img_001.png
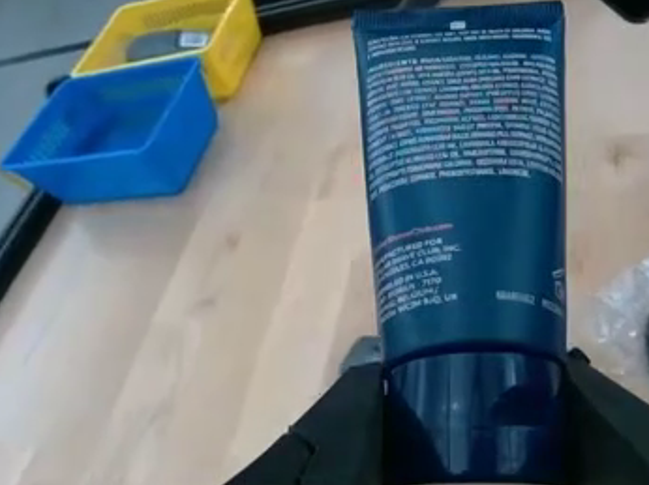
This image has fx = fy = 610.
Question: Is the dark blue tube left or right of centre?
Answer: right

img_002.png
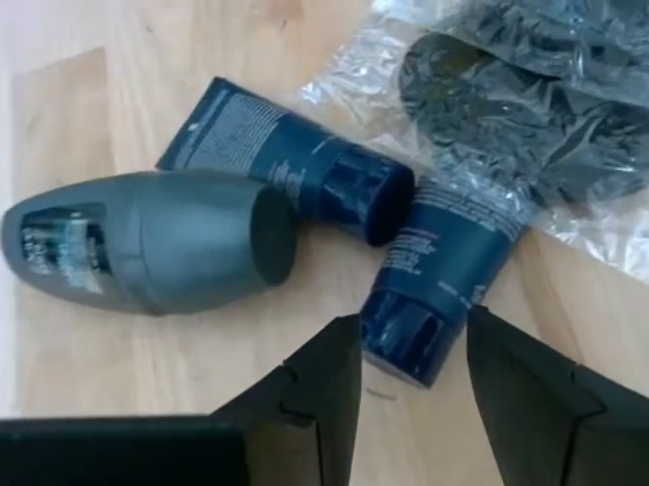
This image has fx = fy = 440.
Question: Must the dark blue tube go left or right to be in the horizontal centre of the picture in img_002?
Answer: left

